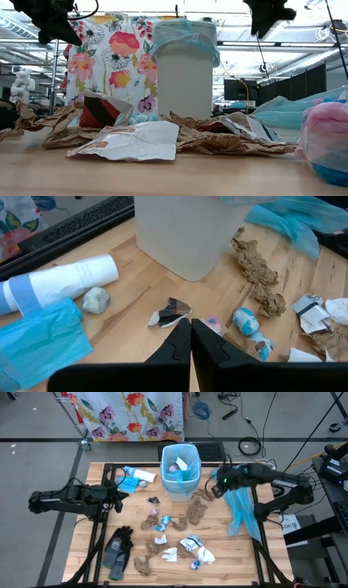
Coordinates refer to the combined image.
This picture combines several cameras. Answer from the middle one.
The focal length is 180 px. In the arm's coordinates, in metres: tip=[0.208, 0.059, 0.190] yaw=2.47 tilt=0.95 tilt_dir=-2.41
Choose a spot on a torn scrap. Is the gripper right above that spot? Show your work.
Torn scrap: at (171, 311)
Where the gripper would land: (152, 377)
Gap right in the image ≈ 0.022 m
Gap up in the image ≈ 0.104 m
Image right, in the arm's axes = (cos(yaw), sin(yaw)) = (cos(2.47), sin(2.47)) = (-0.783, 0.622)
Image up, in the arm's axes = (-sin(yaw), cos(yaw)) = (-0.622, -0.783)
Move = gap right × image right + gap up × image up = 0.022 × (-0.783, 0.622) + 0.104 × (-0.622, -0.783) = (-0.082, -0.068) m
New position = tip + move = (0.208, 0.059) + (-0.082, -0.068) = (0.126, -0.009) m
Distance to move = √((-0.082)² + (-0.068)²) = 0.107 m
Lined up (within 0.02 m)? 0.107 ≥ 0.02, so no
